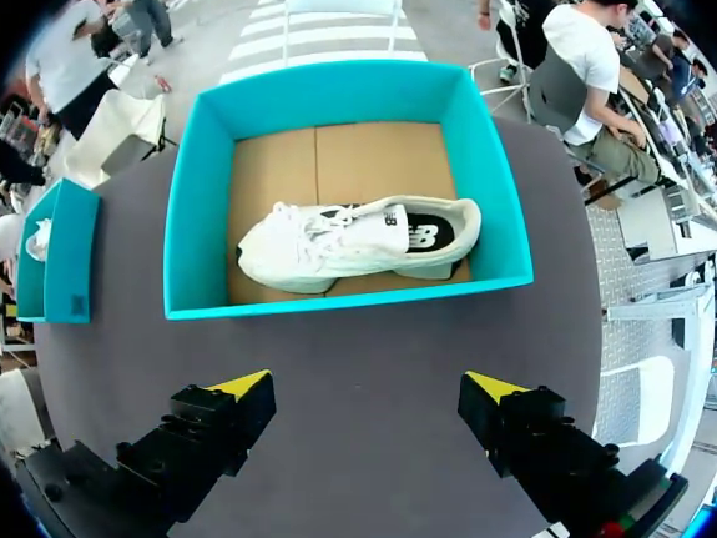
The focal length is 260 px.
### In terms of distance to the camera, which is greater: the white shoe at pixel (351,242) or the spot at pixel (577,264)?
spot at pixel (577,264)

### Compute the norm of the vector from the white shoe at pixel (351,242) to the spot at pixel (321,220). Measure in inches. Number only.
1.8

### From the camera, how far is the spot at pixel (203,114)? Measure in inches. Number only.
10.6

### need distance the spot at pixel (524,244) to the spot at pixel (203,114)
Measure in inches. Number only.
16.8

### Of the spot at pixel (321,220) and the spot at pixel (524,244), which has the smaller depth?
spot at pixel (524,244)

### Camera distance of the spot at pixel (475,285)? Measure in inches. Number only.
8.6

### What's the camera's distance to the spot at pixel (476,267)? Measure in inches. Number only.
13.3

### the camera and the spot at pixel (511,101) more than 20 inches apart? Write 1 for yes and 0 for no.
1

